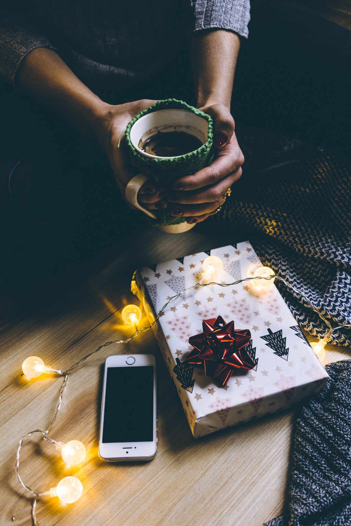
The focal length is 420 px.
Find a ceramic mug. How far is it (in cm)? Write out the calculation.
Location: (151, 129)
Opposite edges: (147, 214), (173, 108)
Apparent size = √((173 - 147)² + (214 - 108)²) = 109 px
True size ≈ 10.7 cm
Depth = focal length × true size / apparent size = 420 × 10.7 / 109 = 41.2 cm
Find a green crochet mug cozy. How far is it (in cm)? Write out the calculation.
Location: (170, 164)
Opposite edges: (159, 225), (180, 101)
Apparent size = √((180 - 159)² + (225 - 101)²) = 126 px
True size ≈ 11.7 cm
Depth = focal length × true size / apparent size = 420 × 11.7 / 126 = 39.0 cm
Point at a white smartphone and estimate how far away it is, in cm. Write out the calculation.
Location: (128, 409)
Opposite edges: (126, 460), (131, 354)
Apparent size = √((131 - 126)² + (460 - 354)²) = 106 px
True size ≈ 12.0 cm
Depth = focal length × true size / apparent size = 420 × 12.0 / 106 = 47.5 cm
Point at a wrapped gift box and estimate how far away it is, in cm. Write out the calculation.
Location: (246, 311)
Opposite edges: (166, 262), (285, 407)
Apparent size = √((285 - 166)² + (407 - 262)²) = 188 px
True size ≈ 21.6 cm
Depth = focal length × true size / apparent size = 420 × 21.6 / 188 = 48.3 cm
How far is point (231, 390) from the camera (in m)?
0.450
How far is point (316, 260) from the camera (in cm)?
55.7
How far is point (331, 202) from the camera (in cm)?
58.0
